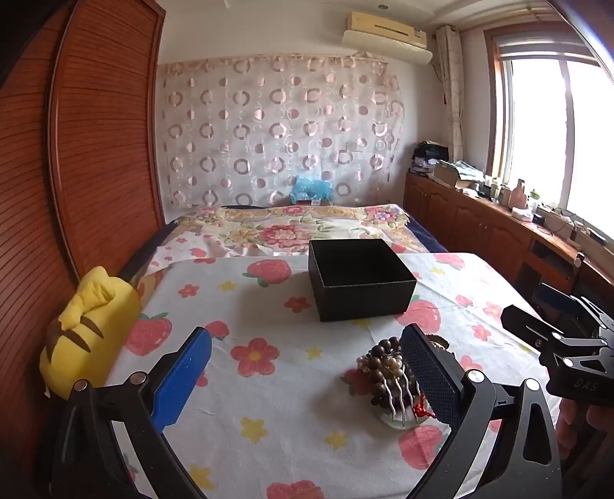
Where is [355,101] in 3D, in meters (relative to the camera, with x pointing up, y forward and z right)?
(1.441, 1.742, 0.442)

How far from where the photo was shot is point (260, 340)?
0.879 feet

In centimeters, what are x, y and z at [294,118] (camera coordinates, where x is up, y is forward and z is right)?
(124.7, 179.5, -10.1)

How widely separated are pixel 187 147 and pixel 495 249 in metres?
2.54

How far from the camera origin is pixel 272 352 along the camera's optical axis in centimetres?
25.2

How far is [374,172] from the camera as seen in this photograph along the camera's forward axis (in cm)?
207.3

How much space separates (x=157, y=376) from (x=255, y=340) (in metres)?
0.21

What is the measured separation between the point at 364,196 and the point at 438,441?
2241 mm

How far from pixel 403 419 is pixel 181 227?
4.173 ft

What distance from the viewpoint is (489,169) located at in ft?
4.74

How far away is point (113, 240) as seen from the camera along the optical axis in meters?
0.72

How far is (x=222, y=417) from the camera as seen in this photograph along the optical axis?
17.7 centimetres

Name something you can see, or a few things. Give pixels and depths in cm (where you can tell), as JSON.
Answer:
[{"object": "floral cover", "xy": [292, 227], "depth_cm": 129.5}, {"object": "box", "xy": [359, 278]}, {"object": "yellow plush toy", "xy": [88, 330]}, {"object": "wooden wardrobe", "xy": [96, 134]}]

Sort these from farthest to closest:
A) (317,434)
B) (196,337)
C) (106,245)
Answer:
(106,245), (317,434), (196,337)

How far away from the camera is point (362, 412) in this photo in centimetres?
18.8

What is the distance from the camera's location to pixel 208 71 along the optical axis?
143.9cm

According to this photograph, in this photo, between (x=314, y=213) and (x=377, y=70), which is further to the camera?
(x=377, y=70)

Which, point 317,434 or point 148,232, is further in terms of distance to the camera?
point 148,232
